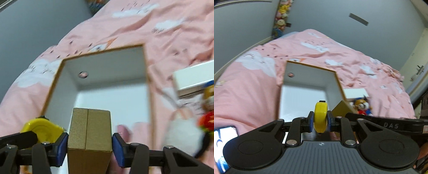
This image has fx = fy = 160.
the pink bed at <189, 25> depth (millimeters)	471
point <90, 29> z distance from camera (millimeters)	708
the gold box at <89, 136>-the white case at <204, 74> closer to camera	gold box
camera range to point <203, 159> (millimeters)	253
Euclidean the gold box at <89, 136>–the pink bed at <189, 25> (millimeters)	525
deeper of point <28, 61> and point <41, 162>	point <28, 61>
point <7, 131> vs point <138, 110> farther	point <138, 110>
